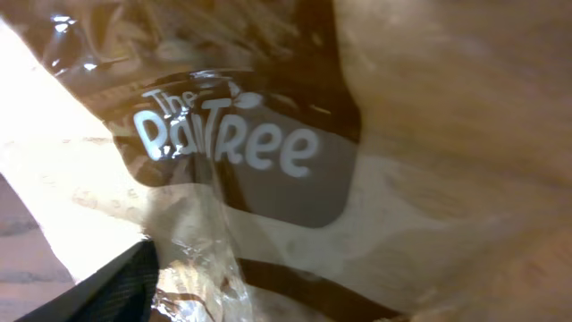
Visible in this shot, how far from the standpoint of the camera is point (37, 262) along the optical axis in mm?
108

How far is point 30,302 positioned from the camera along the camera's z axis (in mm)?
119

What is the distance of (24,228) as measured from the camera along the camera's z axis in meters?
0.101

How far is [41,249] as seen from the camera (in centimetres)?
10.5

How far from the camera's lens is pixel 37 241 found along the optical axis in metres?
0.103

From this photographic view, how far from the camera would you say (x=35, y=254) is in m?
0.106

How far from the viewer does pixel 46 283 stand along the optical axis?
4.46 inches

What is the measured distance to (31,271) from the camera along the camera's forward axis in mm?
111
